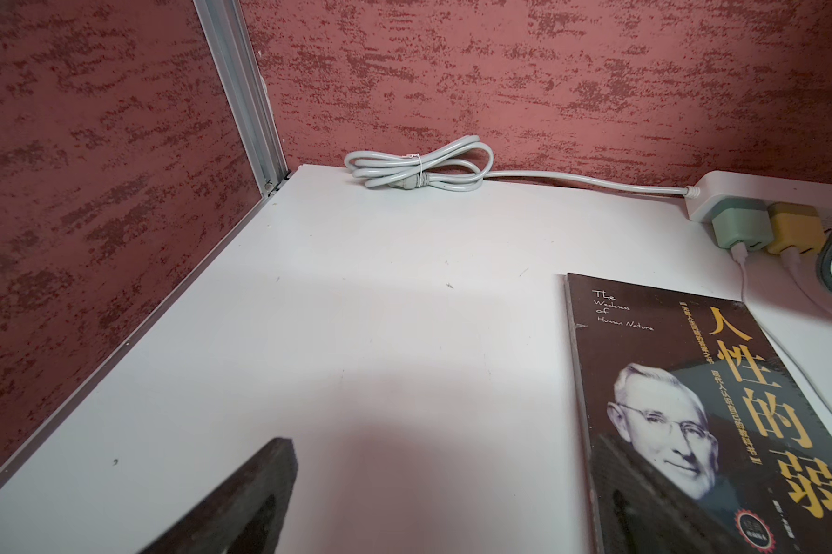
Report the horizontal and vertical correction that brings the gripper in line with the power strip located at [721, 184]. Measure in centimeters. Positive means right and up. [30.2, 1.5]
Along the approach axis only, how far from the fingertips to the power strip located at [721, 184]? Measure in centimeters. 28.1
